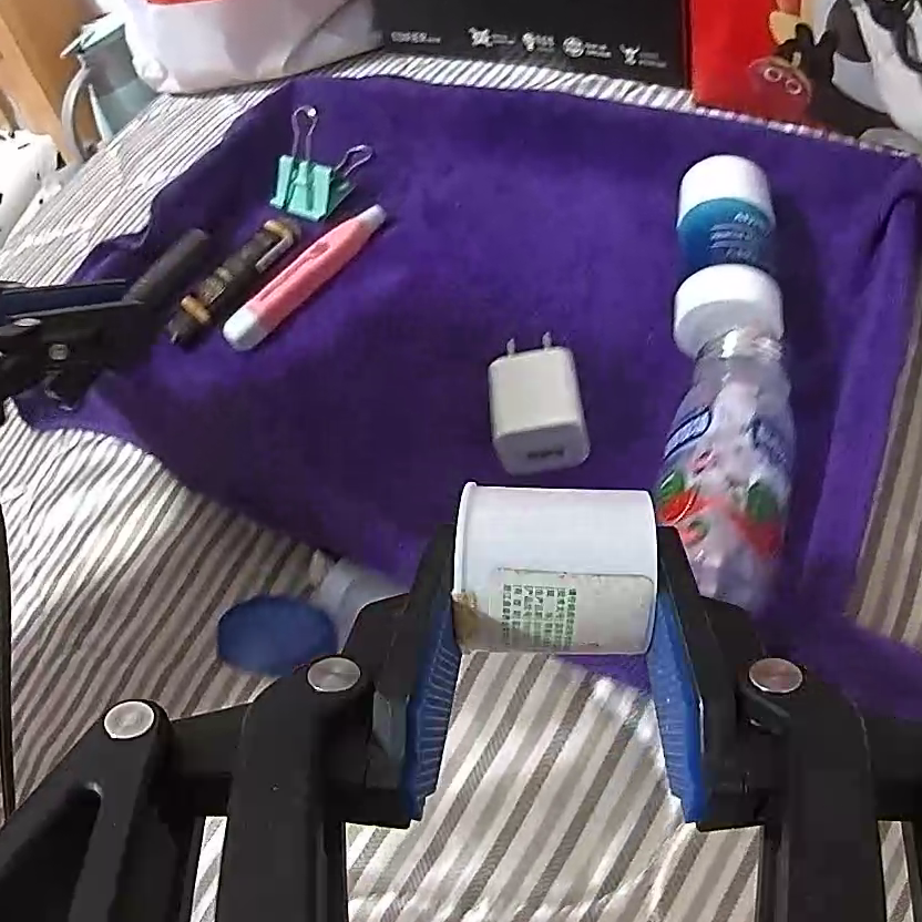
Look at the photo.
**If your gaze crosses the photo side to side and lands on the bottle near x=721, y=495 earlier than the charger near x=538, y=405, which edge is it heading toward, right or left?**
left

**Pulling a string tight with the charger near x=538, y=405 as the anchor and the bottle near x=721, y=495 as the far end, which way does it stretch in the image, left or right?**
right

